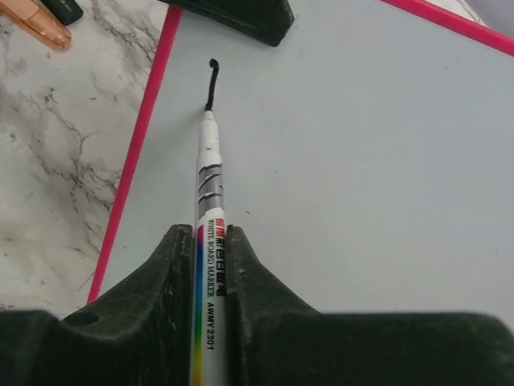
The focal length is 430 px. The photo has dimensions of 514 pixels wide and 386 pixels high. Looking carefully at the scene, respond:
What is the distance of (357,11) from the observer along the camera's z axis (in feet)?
0.57

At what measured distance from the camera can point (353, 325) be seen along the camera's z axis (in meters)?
0.03

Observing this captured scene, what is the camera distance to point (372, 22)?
17.8 cm

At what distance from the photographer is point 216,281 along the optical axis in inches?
4.96

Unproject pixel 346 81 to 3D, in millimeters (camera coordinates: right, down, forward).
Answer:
(39, -50, 194)

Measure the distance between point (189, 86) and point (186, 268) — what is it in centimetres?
10.5

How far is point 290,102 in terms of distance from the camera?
0.20 meters

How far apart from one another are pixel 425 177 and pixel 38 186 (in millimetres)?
295

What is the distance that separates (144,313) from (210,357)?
0.04 meters

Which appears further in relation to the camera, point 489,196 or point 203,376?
point 489,196

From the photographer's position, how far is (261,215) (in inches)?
9.38

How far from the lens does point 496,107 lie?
207mm

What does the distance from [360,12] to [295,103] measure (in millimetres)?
47

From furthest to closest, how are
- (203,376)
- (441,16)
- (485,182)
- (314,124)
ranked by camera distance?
(485,182), (314,124), (441,16), (203,376)

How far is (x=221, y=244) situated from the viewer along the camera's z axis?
0.14m

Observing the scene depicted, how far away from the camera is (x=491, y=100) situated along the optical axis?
8.04 inches

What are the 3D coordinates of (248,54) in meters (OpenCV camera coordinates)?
(-0.004, -0.059, 0.183)

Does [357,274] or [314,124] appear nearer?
[314,124]

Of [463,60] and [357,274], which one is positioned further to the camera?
[357,274]

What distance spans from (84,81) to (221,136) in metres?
0.24

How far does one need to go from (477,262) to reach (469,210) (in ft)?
0.14

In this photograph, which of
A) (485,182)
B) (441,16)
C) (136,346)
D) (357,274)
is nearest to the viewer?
(136,346)

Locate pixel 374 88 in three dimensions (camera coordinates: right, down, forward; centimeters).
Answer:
(5.3, -4.7, 19.7)
